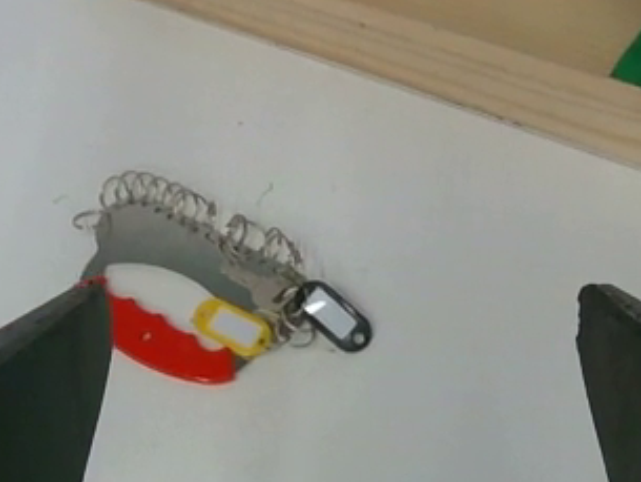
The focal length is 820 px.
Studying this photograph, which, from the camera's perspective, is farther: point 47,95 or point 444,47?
point 47,95

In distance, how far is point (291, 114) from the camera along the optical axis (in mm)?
531

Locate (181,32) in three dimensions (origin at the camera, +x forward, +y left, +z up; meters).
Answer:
(0.582, 0.098, 0.148)

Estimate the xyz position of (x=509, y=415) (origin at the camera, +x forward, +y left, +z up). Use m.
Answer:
(0.417, -0.096, -0.088)

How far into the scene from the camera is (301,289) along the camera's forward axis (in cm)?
45.9

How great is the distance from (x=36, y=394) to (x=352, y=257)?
1.193 ft

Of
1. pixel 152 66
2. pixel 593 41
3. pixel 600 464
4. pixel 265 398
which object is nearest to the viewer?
pixel 600 464

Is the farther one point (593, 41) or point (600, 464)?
point (593, 41)

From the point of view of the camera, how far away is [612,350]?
0.428 ft

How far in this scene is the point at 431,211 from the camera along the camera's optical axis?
0.48m

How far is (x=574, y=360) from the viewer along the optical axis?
42.4cm

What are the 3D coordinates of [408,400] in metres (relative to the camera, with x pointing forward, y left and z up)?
(0.431, -0.046, -0.083)

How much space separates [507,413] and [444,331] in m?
0.06

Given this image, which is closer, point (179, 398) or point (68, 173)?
point (179, 398)

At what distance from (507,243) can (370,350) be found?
9.9cm

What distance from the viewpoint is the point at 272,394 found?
446mm

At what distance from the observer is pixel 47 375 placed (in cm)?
12.0

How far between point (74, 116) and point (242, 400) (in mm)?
241

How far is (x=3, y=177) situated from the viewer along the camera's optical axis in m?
0.55

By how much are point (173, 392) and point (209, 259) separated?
0.08 metres

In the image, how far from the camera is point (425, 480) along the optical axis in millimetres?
410

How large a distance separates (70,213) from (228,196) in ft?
0.34

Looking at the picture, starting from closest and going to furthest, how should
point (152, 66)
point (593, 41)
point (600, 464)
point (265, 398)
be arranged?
1. point (600, 464)
2. point (265, 398)
3. point (593, 41)
4. point (152, 66)
